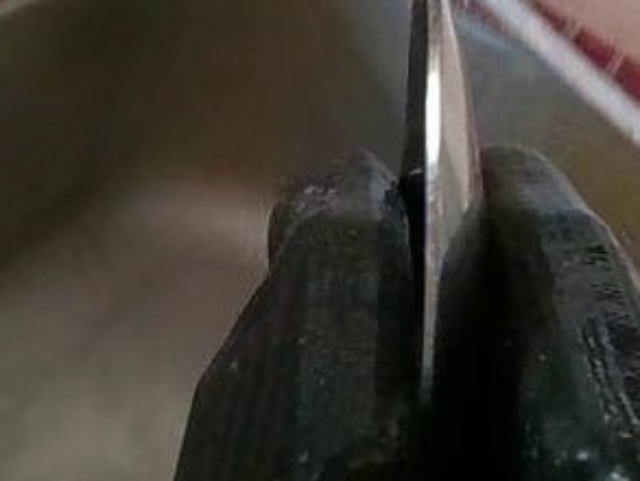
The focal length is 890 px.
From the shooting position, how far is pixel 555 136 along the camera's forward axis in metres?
0.301

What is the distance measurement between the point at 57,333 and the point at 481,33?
0.641 ft

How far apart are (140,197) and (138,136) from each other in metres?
0.035

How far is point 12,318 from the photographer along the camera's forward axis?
331 mm

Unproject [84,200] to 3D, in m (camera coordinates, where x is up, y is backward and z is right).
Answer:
(0.017, -0.349, -0.094)

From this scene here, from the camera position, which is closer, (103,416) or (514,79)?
(514,79)

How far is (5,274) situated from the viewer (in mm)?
325

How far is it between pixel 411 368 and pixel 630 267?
20 mm

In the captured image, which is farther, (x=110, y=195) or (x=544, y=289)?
(x=110, y=195)

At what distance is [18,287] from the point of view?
0.333 meters

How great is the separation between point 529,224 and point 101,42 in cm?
23.6

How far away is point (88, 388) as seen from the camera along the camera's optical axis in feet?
1.114

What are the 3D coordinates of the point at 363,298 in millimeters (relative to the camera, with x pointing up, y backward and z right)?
(-4, -65, 3)

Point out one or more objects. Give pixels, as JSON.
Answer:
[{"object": "thin metal spoon", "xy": [433, 84]}]

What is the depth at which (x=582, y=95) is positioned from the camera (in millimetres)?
291

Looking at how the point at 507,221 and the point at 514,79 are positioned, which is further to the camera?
the point at 514,79

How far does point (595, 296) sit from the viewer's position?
0.211 feet

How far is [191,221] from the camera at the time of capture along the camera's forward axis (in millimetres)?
378
